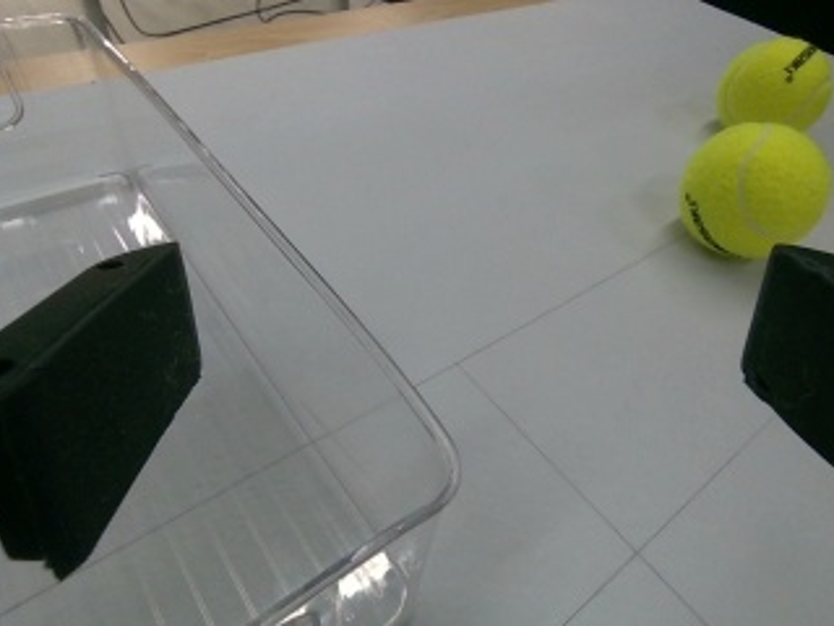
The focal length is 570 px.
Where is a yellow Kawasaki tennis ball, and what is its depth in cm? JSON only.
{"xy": [754, 186], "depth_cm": 25.4}
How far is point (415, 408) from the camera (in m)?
0.12
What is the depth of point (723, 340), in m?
0.25
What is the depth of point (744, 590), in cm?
17.4
